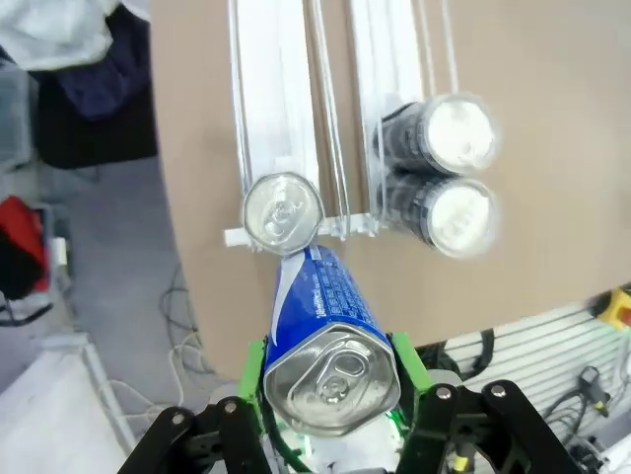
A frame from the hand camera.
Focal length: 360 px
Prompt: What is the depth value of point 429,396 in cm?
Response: 9.9 cm from the camera.

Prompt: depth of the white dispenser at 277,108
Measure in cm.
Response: It's about 33.2 cm away.

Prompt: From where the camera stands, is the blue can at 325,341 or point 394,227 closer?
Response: The blue can at 325,341 is closer.

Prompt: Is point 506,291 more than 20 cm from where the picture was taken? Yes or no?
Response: yes

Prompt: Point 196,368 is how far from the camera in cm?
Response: Estimated at 136.5 cm.

